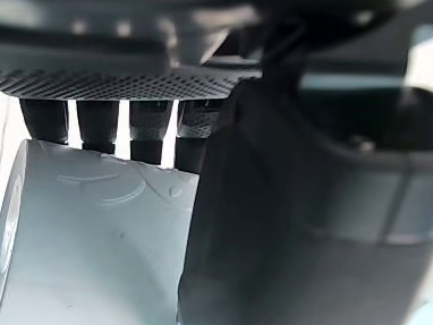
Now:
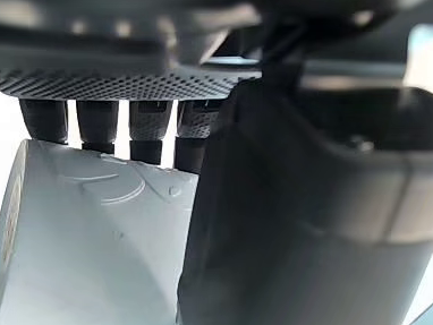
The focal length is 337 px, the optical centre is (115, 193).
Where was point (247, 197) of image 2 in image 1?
on the gripper
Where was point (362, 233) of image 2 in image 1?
on the gripper
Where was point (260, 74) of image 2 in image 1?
on the gripper
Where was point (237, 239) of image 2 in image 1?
on the gripper
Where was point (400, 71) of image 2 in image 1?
on the gripper
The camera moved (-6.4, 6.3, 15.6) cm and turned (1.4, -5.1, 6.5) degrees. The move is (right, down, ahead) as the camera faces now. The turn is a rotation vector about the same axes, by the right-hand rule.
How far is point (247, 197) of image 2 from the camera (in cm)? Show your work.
Match in image 1: it moves with the camera, so can't triangulate
Estimated depth ≈ 5.2 cm
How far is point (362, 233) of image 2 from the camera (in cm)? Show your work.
Match in image 1: it moves with the camera, so can't triangulate
Estimated depth ≈ 4.2 cm
